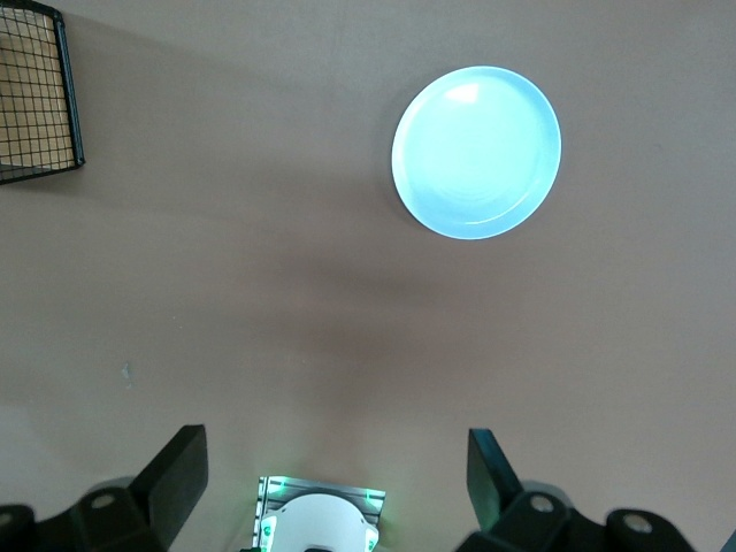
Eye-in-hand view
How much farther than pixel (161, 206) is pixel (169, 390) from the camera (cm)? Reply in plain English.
My estimate is 9.6 cm.
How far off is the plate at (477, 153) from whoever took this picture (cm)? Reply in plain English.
Approximately 50.3 cm.
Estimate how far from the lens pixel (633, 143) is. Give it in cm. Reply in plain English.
I'd estimate 49.9 cm.
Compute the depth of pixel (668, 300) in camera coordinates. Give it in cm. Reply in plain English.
It's roughly 57.1 cm from the lens.
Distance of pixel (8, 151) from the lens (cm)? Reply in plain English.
47.8 cm, roughly.
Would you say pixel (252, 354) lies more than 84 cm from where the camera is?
No.
